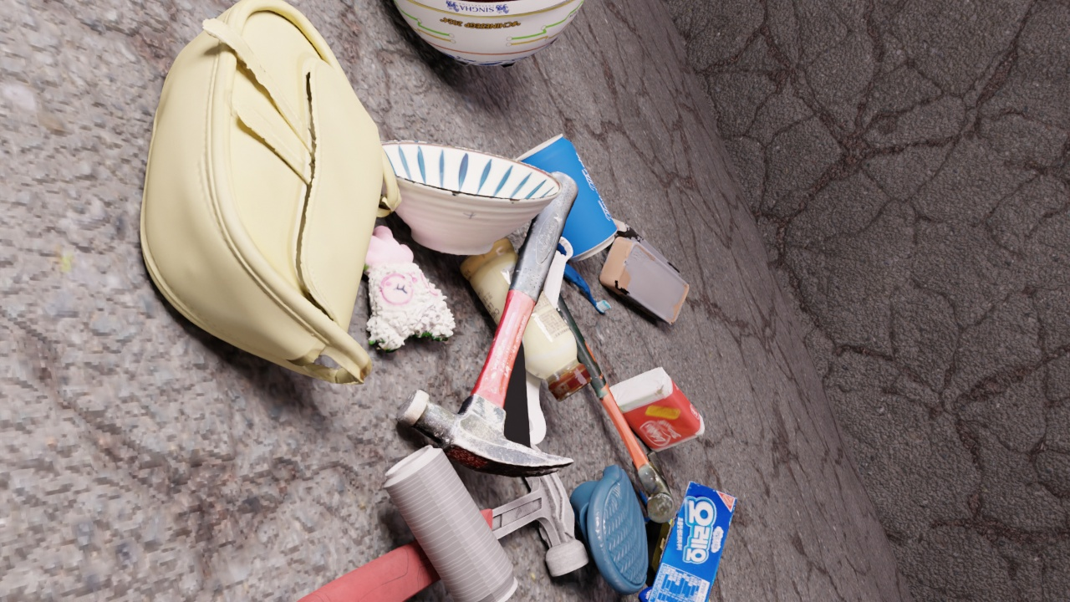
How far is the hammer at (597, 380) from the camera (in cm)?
86.0
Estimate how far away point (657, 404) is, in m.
0.933
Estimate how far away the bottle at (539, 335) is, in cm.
72.9
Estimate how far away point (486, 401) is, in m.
0.656
